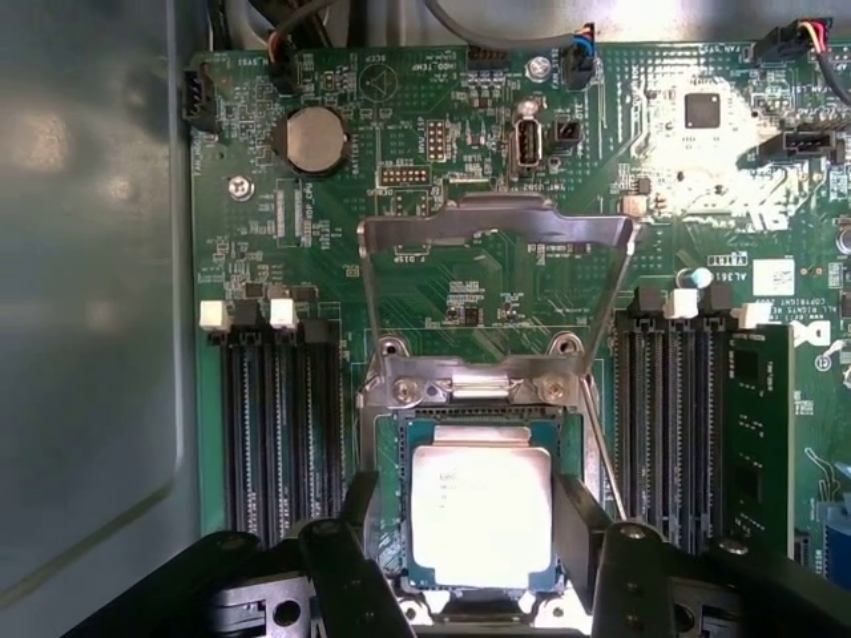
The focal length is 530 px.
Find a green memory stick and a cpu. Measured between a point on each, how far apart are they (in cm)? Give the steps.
Green memory stick: pixel (758, 439), depth ≈ 14.5 cm
Cpu: pixel (479, 517), depth ≈ 16.0 cm
Offset across the image ≈ 8.1 cm
Depth offset = 16.0 - 14.5 = 1.5 cm
Straight-line distance = sqrt(offset across the image^2 + depth offset^2) = sqrt(8.1^2 + 1.5^2) = 8.2 cm
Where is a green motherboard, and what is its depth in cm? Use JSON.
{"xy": [452, 286], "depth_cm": 16.7}
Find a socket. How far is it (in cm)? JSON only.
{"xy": [386, 439], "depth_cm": 16.5}
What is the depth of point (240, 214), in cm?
16.7
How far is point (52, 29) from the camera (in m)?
0.108
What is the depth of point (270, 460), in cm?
16.6
